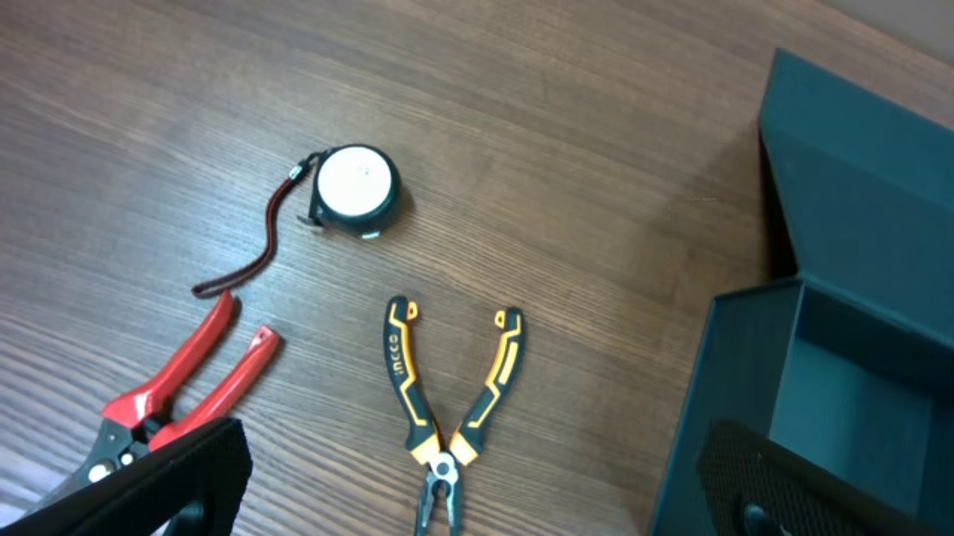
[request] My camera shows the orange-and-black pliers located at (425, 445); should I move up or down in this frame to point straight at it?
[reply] down
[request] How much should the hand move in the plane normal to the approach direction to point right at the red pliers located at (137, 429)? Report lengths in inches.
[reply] left: 8, down: 5
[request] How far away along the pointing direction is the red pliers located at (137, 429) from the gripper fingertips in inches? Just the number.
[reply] 5
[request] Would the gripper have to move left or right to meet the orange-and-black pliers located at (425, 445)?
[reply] left
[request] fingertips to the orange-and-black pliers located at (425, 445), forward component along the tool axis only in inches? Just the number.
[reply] 6
